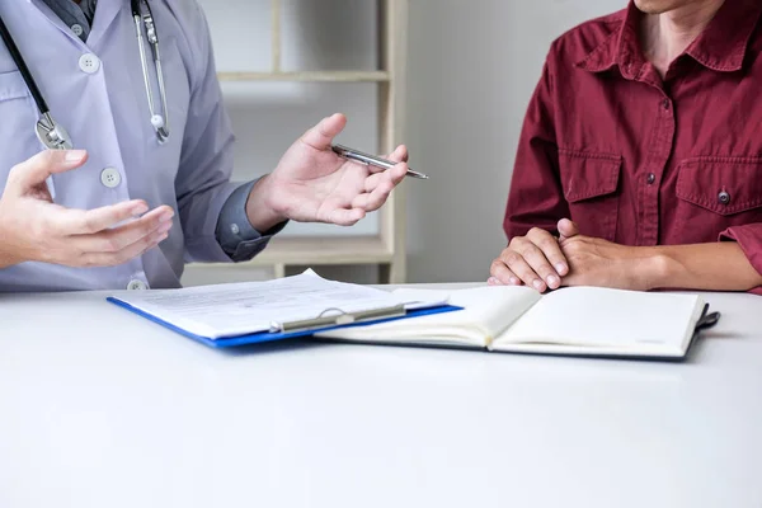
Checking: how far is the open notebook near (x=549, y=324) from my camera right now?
124 cm
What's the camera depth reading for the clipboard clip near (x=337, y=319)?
124 cm
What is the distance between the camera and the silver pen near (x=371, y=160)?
154 cm
